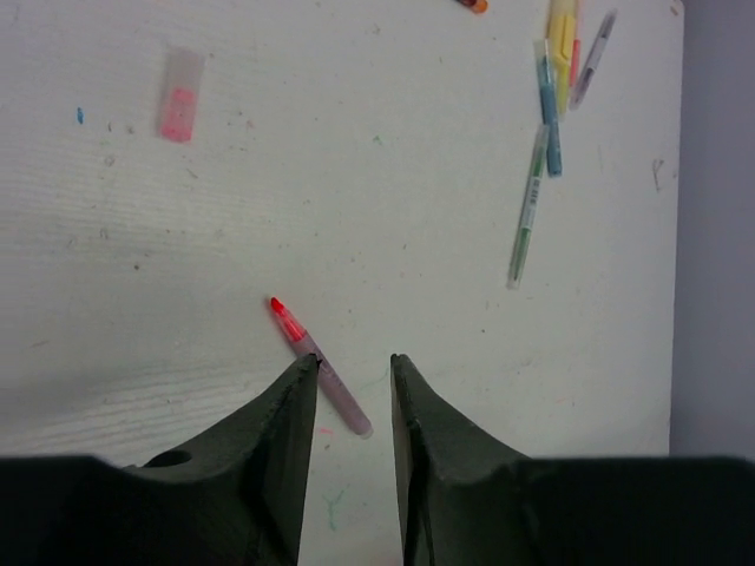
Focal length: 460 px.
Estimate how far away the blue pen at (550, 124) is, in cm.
41.0
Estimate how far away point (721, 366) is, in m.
0.67
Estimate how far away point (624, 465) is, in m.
0.03
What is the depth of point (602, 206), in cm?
50.1
